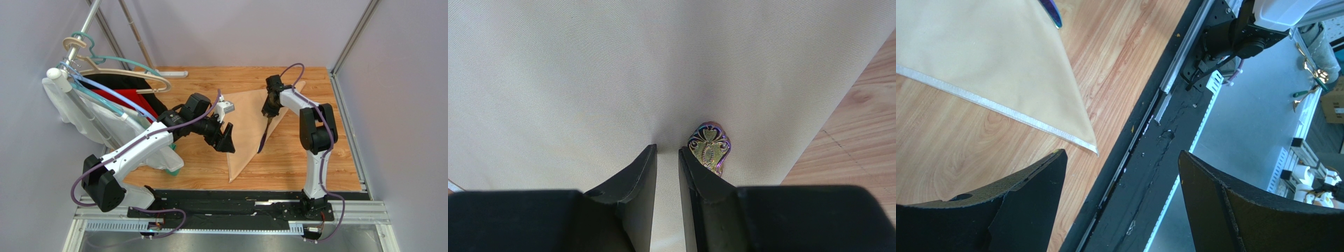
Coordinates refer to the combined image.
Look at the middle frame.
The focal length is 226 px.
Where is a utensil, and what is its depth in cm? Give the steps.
Location: (709, 145)
Opposite edges: (694, 132), (725, 157)
Span in pixels = sqrt((725 - 694)**2 + (157 - 132)**2) = 40 px
Real span ~ 2.6 cm
Depth = focal length * real span / span in pixels = 226 * 2.6 / 40 = 14.7 cm
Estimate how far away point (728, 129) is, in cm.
13.8
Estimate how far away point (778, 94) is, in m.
0.123
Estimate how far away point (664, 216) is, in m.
0.187
